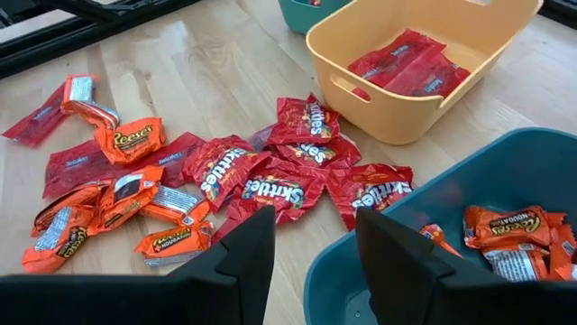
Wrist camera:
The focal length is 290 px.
The actual distance between the spot at column 449, row 198 and the spot at column 368, row 167 is close to three inches.
The distance separating the spot at column 116, row 35 and the spot at column 318, row 100 is roughly fifteen inches.
The z-distance from the camera to the spot at column 116, row 35 is nineteen inches.
